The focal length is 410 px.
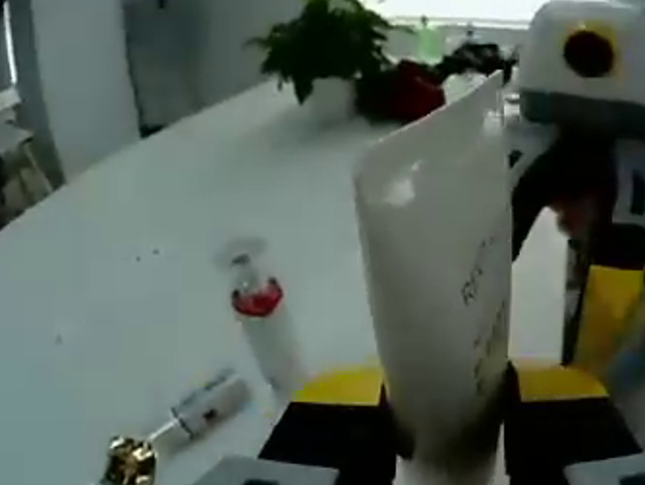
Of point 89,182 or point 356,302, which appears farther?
point 89,182

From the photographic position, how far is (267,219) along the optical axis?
67.5cm

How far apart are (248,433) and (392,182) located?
1.186ft

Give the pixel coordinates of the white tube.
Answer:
[441, 275]

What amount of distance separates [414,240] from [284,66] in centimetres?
98.3

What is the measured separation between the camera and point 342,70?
0.91 meters

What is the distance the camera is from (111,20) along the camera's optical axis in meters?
2.23

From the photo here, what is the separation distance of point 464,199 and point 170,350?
1.520 ft

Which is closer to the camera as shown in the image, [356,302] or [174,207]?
[356,302]

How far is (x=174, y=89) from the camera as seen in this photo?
3.08 metres

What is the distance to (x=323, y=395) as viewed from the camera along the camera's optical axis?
10.0cm

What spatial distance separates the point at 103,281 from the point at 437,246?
64.8cm

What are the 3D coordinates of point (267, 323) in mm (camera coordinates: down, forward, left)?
(64, 318, 45)

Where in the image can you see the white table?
(66, 294)

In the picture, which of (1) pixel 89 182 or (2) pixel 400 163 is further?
(1) pixel 89 182

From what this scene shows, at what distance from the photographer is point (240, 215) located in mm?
698

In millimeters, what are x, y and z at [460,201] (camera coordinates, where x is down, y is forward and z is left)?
(-7, 68, -24)

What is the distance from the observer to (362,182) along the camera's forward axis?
62mm

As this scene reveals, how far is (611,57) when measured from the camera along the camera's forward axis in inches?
5.01
